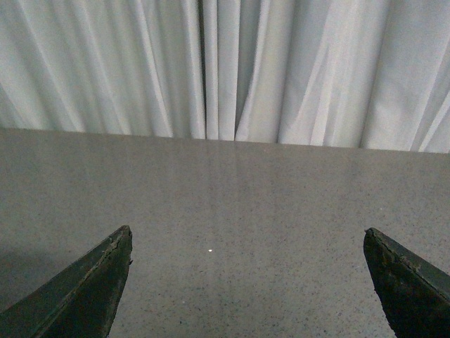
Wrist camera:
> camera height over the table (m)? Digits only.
0.302
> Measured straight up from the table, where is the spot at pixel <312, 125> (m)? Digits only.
0.052
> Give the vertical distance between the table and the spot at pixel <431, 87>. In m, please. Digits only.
0.152
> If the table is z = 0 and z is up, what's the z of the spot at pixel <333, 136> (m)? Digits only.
0.023
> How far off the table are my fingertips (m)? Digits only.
0.229
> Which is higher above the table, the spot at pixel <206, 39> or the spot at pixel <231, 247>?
spot at pixel <206, 39>
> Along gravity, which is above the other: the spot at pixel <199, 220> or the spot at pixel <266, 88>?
spot at pixel <266, 88>
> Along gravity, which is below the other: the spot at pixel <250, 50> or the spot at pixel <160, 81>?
spot at pixel <160, 81>
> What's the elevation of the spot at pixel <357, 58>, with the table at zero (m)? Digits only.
0.190
